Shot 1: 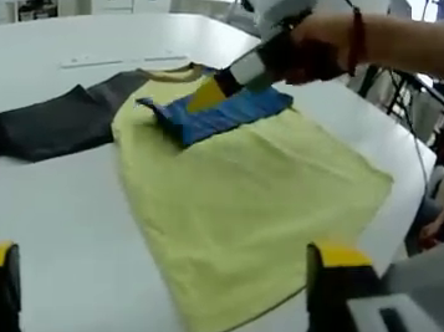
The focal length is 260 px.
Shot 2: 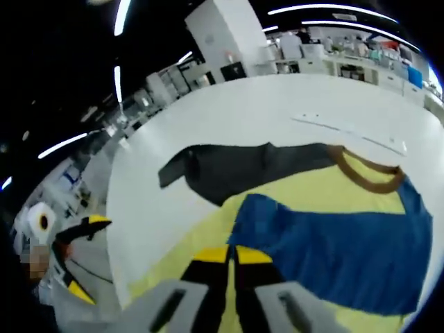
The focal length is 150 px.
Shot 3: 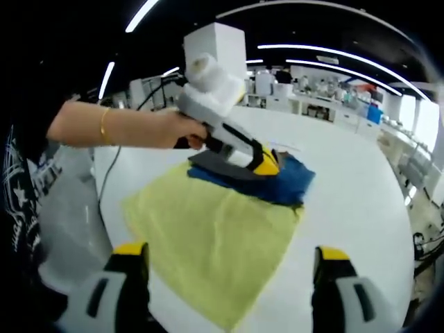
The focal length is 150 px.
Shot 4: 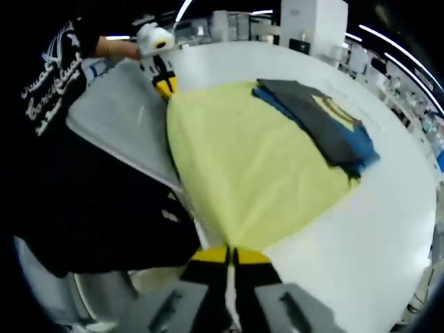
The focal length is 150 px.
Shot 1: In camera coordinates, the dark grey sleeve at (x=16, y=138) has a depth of 0.24 m.
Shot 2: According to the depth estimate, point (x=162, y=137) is 0.60 m from the camera.
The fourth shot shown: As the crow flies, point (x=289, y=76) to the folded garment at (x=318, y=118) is 0.28 m.
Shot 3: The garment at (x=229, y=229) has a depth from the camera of 0.24 m.
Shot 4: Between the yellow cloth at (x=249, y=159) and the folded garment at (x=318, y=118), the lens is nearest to the yellow cloth.
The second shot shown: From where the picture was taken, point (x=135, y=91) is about 3.90 m away.
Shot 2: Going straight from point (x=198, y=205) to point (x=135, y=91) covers 6.00 m.
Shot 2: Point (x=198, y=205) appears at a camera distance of 0.24 m.
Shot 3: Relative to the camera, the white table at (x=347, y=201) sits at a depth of 0.26 m.
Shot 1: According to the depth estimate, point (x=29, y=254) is 0.16 m from the camera.
